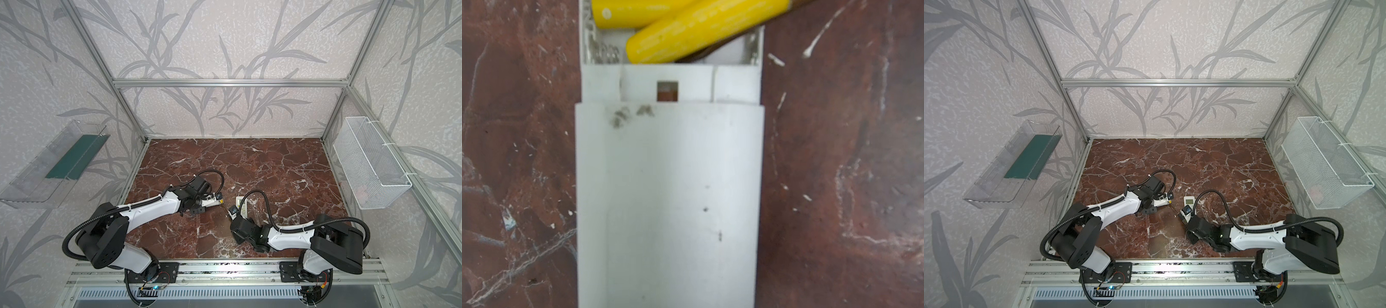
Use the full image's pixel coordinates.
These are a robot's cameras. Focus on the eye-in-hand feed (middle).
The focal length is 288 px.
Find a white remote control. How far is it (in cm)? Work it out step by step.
Pixel: (668, 218)
Edge pixels: (576, 202), (759, 202)
Size in the image = 759 - 576 = 183 px
True size: about 5.0 cm
Distance from the camera = focal length * true size / size in the image = 288 * 5.0 / 183 = 7.9 cm
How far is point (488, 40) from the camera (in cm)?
13.4
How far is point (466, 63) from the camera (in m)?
0.14
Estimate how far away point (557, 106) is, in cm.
12.9
